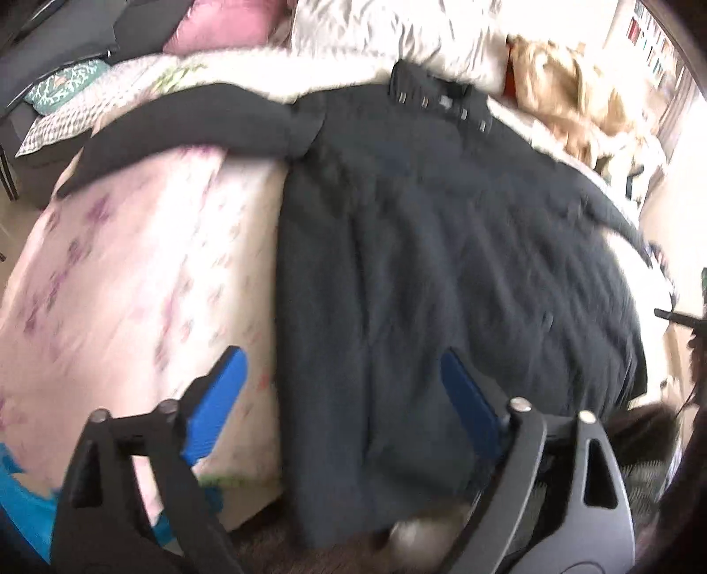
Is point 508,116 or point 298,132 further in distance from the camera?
point 508,116

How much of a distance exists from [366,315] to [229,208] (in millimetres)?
196

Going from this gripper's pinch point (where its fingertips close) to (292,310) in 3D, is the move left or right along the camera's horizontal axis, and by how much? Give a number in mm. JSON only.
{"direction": "left", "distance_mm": 45}

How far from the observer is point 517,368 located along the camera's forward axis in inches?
9.23

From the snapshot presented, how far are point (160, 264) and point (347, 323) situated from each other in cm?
17.7

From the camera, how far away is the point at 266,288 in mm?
250

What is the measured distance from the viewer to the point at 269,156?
303 millimetres

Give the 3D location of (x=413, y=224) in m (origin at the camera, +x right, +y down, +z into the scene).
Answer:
(0.081, -0.067, 0.307)

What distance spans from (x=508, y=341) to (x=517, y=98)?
92.0cm

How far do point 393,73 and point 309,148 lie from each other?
34.2 centimetres

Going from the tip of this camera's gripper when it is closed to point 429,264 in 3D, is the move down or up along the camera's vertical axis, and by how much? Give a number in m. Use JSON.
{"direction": "up", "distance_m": 0.053}

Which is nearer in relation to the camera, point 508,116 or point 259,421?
point 259,421

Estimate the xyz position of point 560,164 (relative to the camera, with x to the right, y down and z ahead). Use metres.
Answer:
(0.563, -0.307, 0.489)

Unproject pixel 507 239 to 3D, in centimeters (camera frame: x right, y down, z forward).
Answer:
(23.7, -6.1, 33.9)

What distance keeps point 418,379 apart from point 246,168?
0.319 metres

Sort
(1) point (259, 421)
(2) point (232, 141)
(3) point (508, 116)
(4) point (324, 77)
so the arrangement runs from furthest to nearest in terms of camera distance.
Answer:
1. (3) point (508, 116)
2. (4) point (324, 77)
3. (2) point (232, 141)
4. (1) point (259, 421)

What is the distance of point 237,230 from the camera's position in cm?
27.6

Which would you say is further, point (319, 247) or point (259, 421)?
point (319, 247)

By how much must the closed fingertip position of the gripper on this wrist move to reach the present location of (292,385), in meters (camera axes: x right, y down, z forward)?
(-0.041, 0.047, 0.071)

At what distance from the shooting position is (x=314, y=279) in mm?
252

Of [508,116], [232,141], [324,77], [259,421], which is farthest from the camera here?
[508,116]

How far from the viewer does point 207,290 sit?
0.235m

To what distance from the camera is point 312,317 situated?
23.4 cm

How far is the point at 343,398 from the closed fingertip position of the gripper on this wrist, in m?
0.092

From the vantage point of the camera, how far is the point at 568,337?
27.4cm

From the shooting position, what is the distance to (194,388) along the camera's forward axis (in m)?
0.079

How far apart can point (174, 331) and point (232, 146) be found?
0.695 feet
